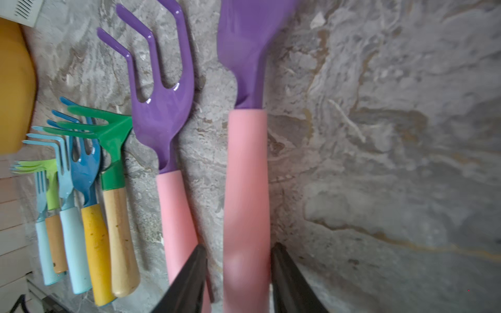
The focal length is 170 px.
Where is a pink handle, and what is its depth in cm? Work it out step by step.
Location: (246, 241)
Endpoints: (224, 210), (269, 211)
Apparent size = √((269 - 224)² + (211 - 210)²) = 45 px
True size ≈ 2.2 cm
Distance = focal length · true size / apparent size = 170 · 2.2 / 45 = 8.3 cm
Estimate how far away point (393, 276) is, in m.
0.08
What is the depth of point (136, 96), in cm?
15.1
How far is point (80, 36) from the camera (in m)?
0.19
